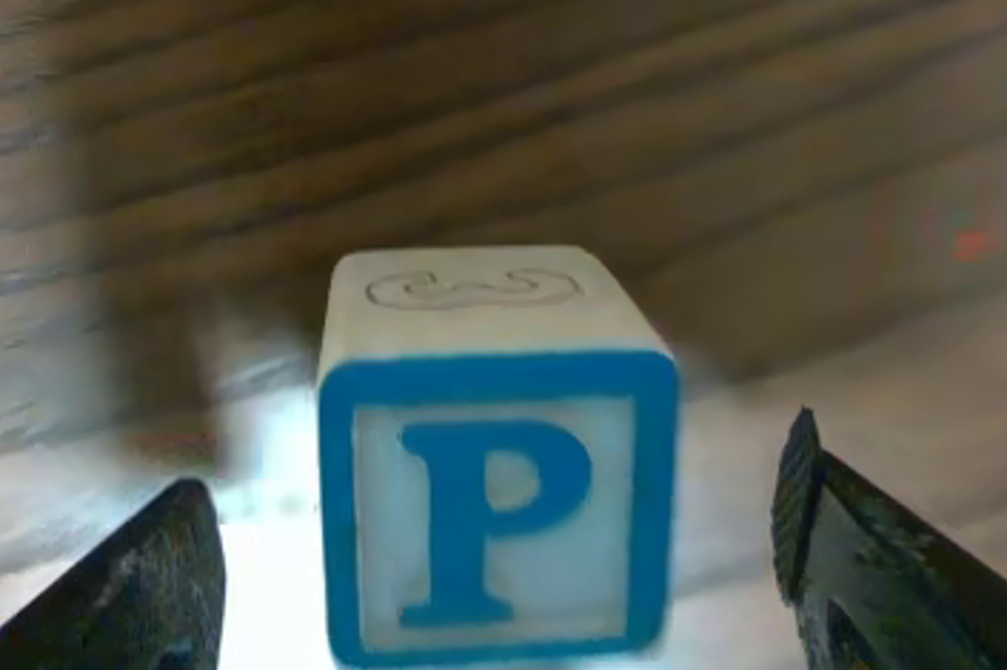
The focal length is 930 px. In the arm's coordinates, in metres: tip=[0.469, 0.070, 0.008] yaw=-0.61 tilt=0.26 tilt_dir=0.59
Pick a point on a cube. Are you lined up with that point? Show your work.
Cube: pixel (500, 383)
Going straight down, the gripper lands at: (479, 551)
Gap right in the picture: about 0.000 m
Gap up in the picture: about 0.024 m
Picture right, in the arm's axes = (cos(yaw), sin(yaw)) = (cos(-0.61), sin(-0.61)) = (0.820, -0.573)
Picture up, in the arm's axes = (-sin(yaw), cos(yaw)) = (0.573, 0.820)
Move = gap right * picture right + gap up * picture up = 0.000 * (0.820, -0.573) + 0.024 * (0.573, 0.820) = (0.014, 0.020) m
New position = tip + move = (0.469, 0.070) + (0.014, 0.020) = (0.483, 0.090) m
Distance to move = sqrt(0.014^2 + 0.020^2) = 0.024 m
Lined up (within 0.02 m)? 0.024 >= 0.02, so no
